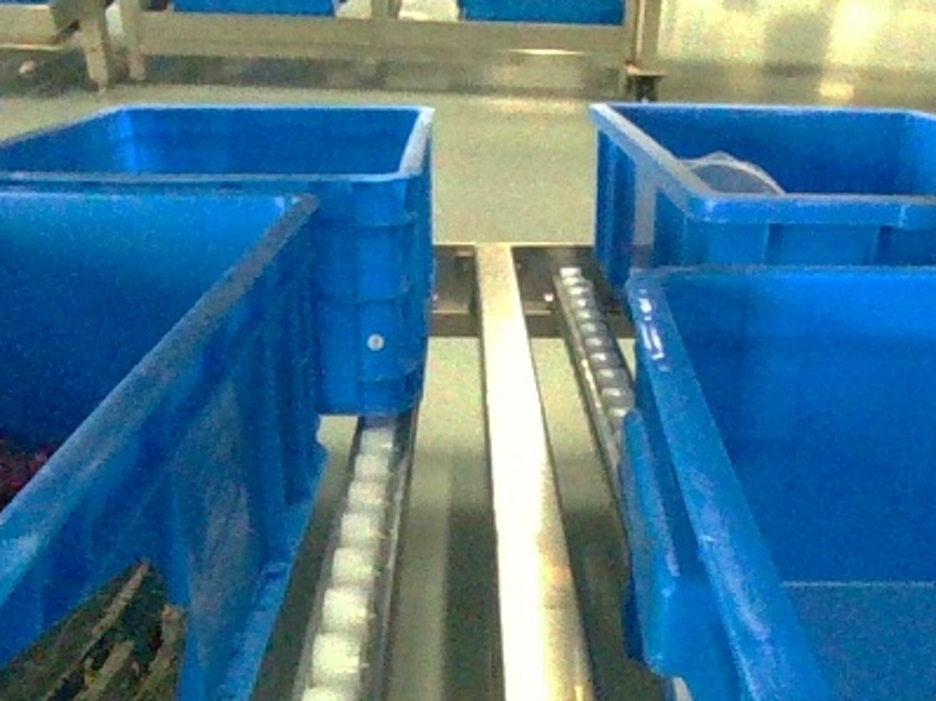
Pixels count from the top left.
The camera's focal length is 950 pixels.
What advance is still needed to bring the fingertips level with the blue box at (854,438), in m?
0.286
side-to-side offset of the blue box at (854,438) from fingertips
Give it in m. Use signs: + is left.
-0.153
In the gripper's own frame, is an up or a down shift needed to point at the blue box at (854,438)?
down
